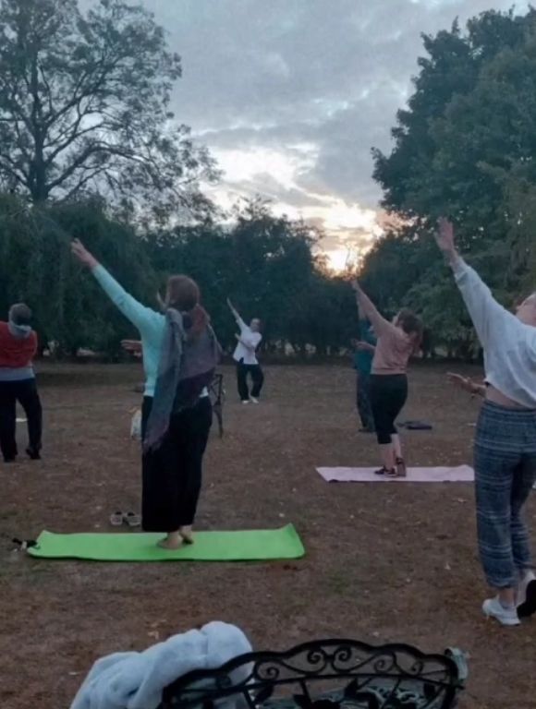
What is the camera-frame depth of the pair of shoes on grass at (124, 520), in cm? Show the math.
Edges: (109, 518), (140, 520)
Physical span across the line of sight ≈ 23.8 cm
Span in the image = sqrt((140 - 109)^2 + (520 - 518)^2) = 31 px
Focal length ≈ 980 px
Depth = focal length * physical span / span in the image = 980 * 23.8 / 31 = 752.4 cm
